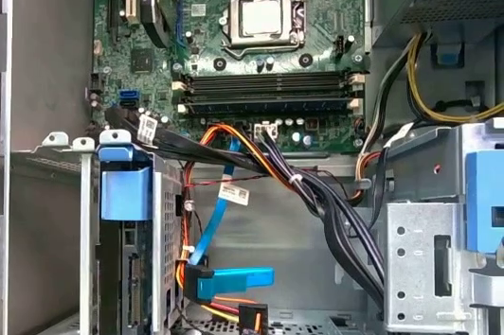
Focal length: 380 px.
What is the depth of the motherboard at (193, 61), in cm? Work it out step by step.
Actual size: about 24.4 cm
Edge pixels: (93, 60), (367, 65)
Apparent size = sqrt((367 - 93)^2 + (65 - 60)^2) = 274 px
Distance = focal length * actual size / apparent size = 380 * 24.4 / 274 = 33.8 cm
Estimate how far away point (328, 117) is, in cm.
32.1
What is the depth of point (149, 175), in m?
0.210
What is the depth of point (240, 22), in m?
0.328
